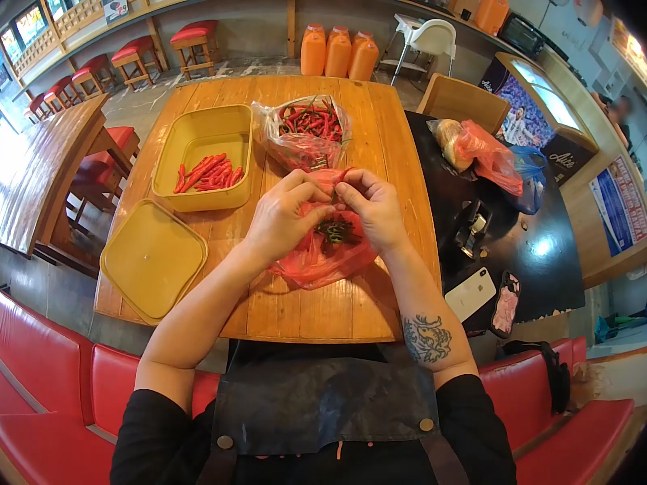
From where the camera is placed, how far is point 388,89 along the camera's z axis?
54.6 cm

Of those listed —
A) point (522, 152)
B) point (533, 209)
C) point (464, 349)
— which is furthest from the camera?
point (533, 209)

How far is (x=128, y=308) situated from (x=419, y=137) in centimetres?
77.0

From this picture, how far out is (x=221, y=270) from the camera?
0.889 ft

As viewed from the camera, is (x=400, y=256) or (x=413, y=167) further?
(x=413, y=167)

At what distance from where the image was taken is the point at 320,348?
1.719 ft

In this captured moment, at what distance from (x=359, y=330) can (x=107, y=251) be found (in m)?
0.450

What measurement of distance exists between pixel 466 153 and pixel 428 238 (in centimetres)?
27.3

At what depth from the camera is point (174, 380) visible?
8.76 inches

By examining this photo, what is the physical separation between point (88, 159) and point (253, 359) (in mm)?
1133

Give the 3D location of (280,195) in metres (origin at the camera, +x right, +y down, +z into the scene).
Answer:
(-0.046, -0.051, 0.264)

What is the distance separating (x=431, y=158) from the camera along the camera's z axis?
1.992 feet

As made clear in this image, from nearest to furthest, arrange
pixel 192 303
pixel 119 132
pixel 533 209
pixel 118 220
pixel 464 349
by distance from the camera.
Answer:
pixel 192 303 → pixel 464 349 → pixel 118 220 → pixel 533 209 → pixel 119 132

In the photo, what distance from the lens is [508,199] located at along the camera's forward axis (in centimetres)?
54.6

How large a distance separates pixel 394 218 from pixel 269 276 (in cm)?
18.9

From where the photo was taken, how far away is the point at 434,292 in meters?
0.291

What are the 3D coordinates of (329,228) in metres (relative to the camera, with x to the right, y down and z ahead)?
(0.010, -0.021, 0.373)

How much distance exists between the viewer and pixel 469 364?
27.8 centimetres

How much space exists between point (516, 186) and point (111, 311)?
0.812 meters

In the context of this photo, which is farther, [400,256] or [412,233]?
[412,233]

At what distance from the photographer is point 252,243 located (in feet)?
0.897

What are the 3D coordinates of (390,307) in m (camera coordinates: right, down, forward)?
(0.099, 0.096, 0.353)
